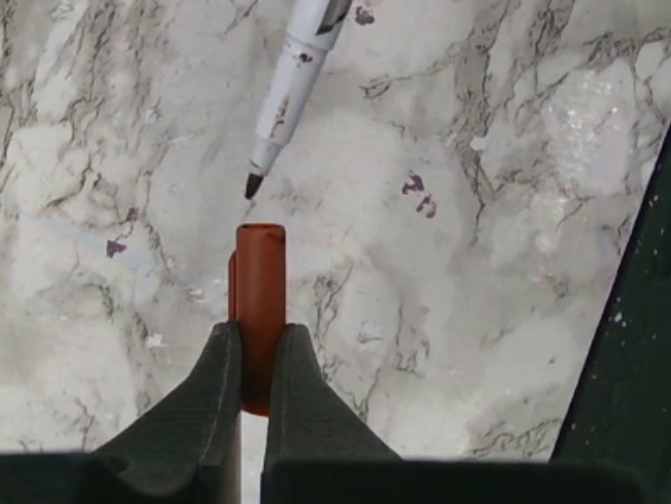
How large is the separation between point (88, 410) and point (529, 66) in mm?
246

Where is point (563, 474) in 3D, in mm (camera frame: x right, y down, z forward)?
(11, 11, 34)

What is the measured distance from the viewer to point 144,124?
297 mm

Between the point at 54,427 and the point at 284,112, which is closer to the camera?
the point at 284,112

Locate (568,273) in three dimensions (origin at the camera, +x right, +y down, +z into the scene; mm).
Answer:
(99, 9, 286)

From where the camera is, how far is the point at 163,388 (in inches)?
11.36

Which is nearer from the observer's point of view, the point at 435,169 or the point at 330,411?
the point at 330,411

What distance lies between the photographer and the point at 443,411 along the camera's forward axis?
284 millimetres

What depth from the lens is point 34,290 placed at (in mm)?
293

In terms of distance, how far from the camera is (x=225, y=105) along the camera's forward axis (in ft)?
0.972

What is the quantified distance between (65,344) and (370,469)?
0.943 feet

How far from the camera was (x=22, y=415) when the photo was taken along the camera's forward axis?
0.289 m

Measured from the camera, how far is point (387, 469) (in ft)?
0.110

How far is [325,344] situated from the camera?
0.943ft

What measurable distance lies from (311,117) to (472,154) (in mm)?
72

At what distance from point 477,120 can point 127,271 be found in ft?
0.552

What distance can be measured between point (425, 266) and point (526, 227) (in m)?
0.046

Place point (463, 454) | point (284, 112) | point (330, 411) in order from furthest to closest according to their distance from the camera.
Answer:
point (463, 454), point (284, 112), point (330, 411)

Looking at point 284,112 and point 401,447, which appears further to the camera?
point 401,447

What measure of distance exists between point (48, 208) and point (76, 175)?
2.0cm

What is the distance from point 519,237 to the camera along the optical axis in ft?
0.945

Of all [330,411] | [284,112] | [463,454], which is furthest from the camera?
[463,454]

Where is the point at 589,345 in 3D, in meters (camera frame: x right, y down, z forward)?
(0.106, 0.039, 0.284)
